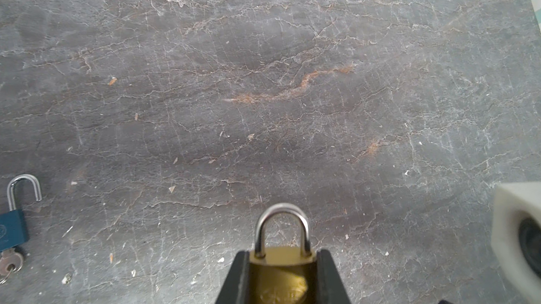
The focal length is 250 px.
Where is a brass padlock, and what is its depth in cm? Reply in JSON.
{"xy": [282, 268], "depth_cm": 8.1}
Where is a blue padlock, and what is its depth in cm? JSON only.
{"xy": [2, 233], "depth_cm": 18.3}
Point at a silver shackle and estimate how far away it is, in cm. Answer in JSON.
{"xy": [270, 213], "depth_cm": 9.0}
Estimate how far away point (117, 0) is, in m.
0.26
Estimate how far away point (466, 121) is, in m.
0.38
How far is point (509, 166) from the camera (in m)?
0.38
